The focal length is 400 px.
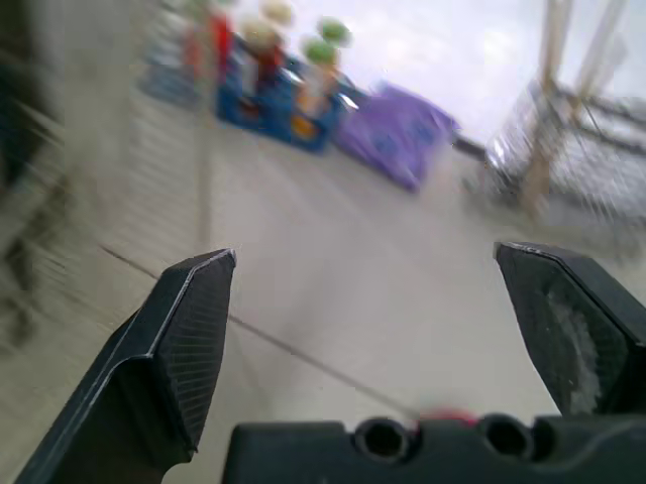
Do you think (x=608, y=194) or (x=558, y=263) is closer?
(x=558, y=263)

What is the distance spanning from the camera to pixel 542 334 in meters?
0.08

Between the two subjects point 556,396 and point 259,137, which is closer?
point 556,396

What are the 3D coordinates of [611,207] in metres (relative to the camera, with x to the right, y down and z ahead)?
(0.281, -0.032, 0.381)

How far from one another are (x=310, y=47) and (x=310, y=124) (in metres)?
0.08

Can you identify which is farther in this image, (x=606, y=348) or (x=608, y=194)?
(x=608, y=194)

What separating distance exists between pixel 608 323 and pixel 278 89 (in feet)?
1.42

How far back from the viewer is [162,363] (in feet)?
0.20

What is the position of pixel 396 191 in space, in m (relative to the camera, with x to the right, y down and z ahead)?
(0.087, -0.059, 0.475)

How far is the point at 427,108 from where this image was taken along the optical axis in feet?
1.68

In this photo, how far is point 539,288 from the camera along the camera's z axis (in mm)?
80

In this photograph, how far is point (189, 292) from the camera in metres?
0.07

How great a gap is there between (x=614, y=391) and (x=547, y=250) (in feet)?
0.10

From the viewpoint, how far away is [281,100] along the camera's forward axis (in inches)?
17.36

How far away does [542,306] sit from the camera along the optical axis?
0.08m

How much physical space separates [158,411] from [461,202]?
0.47 m

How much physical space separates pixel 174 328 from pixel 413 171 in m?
0.43

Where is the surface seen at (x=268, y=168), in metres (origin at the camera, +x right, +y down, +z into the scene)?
(-0.061, -0.079, 0.440)

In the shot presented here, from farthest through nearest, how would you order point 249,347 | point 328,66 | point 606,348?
1. point 328,66
2. point 249,347
3. point 606,348

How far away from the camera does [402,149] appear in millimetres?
467

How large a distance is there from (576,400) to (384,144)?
0.42 metres

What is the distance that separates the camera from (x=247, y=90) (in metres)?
0.44

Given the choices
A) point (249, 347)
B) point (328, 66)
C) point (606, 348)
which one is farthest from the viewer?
point (328, 66)
